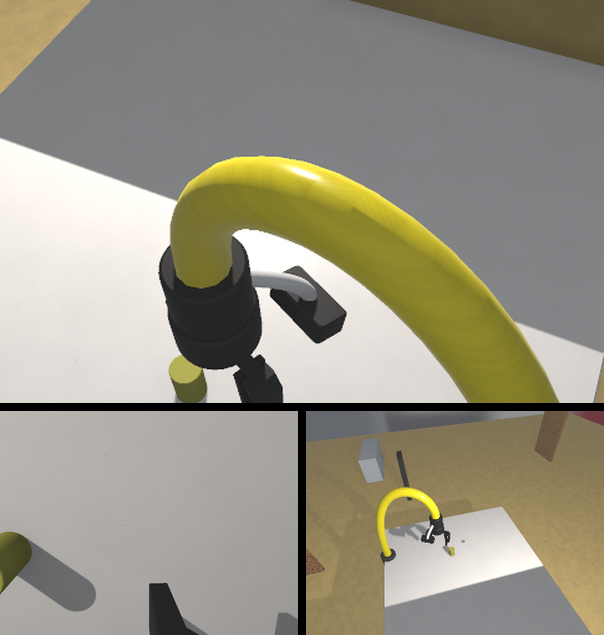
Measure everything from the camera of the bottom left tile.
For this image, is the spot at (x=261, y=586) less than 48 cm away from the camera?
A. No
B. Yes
B. Yes

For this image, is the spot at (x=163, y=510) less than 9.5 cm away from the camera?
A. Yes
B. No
B. No

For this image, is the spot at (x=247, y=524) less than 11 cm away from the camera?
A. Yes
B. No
B. No

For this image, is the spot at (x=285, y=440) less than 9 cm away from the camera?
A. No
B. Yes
A. No

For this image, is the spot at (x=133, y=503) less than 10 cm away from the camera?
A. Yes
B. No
B. No

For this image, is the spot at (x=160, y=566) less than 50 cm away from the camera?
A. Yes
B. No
A. Yes

